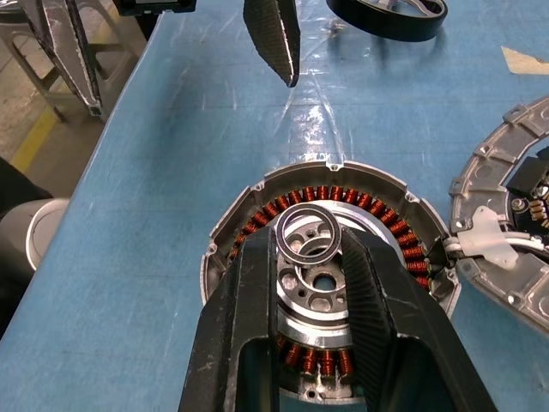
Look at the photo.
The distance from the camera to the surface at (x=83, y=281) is 17cm.
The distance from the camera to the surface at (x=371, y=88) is 23cm.
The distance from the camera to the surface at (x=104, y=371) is 15cm.
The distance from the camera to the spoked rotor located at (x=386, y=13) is 21cm.
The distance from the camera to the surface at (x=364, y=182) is 15cm.
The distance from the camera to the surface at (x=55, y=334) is 16cm.
